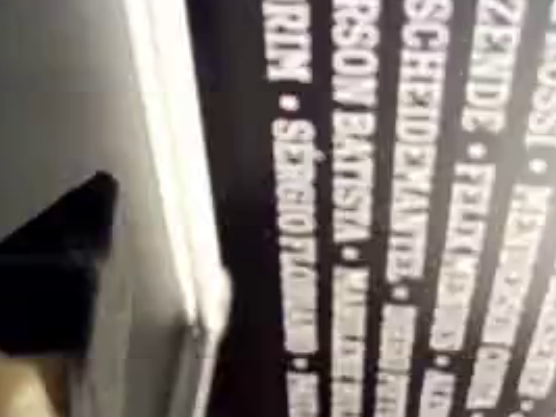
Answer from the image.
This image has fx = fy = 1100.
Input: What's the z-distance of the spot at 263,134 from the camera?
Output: About 79.4 centimetres
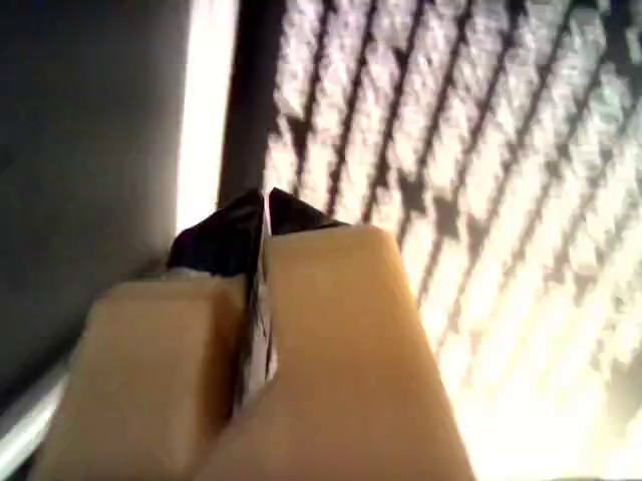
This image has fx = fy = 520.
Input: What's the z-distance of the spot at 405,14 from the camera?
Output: About 48.7 centimetres
